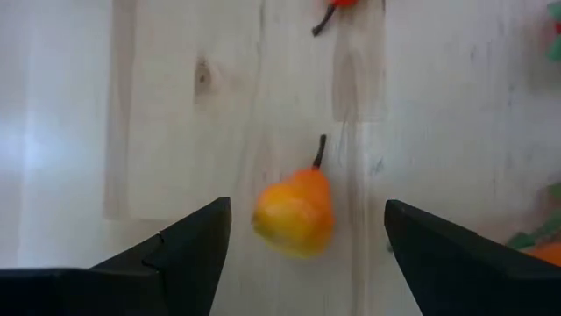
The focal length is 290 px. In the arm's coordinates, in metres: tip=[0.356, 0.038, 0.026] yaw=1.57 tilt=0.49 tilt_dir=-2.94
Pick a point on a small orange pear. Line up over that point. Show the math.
Small orange pear: at (295, 213)
Where the gripper would land: (308, 210)
Offset right in the picture ≈ -0.005 m
Offset up in the picture ≈ 0.000 m
Picture right, in the arm's axes = (cos(yaw), sin(yaw)) = (cos(1.57), sin(1.57)) = (0.001, 1.000)
Picture up, in the arm's axes = (-sin(yaw), cos(yaw)) = (-1.000, 0.001)
Move = offset right · picture right + offset up · picture up = -0.005 · (0.001, 1.000) + 0.000 · (-1.000, 0.001) = (0.000, -0.005) m
New position = tip + move = (0.356, 0.038) + (0.000, -0.005) = (0.356, 0.033) m
Distance to move = √(0.000² + (-0.005)²) = 0.005 m
Lined up before moving (within 0.02 m)? 0.005 < 0.02, so yes
